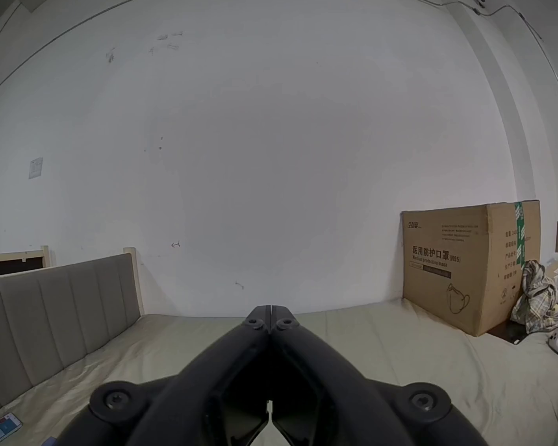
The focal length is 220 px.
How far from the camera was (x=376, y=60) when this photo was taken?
3.760ft

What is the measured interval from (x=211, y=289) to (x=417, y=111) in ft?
5.413

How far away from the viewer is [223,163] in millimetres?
1115

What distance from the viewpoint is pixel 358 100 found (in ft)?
3.751

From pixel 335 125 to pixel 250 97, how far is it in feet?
1.656

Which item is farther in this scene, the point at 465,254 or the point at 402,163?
the point at 402,163

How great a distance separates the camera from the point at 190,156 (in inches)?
43.57

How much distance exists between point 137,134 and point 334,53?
1340 mm

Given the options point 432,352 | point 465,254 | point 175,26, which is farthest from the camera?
point 175,26

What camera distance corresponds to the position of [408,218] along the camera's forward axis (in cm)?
109.6

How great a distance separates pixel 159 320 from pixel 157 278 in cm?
23.0

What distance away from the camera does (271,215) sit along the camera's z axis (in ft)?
3.693

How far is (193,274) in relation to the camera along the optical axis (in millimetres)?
1109

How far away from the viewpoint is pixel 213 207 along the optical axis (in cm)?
111.4

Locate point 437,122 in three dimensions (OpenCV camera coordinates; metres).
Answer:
(1.085, -0.663, 1.164)

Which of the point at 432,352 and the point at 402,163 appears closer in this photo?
the point at 432,352

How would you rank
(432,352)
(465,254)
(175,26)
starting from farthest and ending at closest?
(175,26), (465,254), (432,352)

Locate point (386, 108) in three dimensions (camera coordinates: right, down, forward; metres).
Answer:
(0.670, -0.695, 1.150)

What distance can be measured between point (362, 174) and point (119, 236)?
4.697 ft

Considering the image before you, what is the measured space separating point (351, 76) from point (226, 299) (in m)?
1.504

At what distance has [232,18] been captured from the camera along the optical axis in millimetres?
1110

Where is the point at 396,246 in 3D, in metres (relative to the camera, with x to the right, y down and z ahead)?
(0.667, 0.140, 1.160)

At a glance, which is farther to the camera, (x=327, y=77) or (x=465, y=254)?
(x=327, y=77)
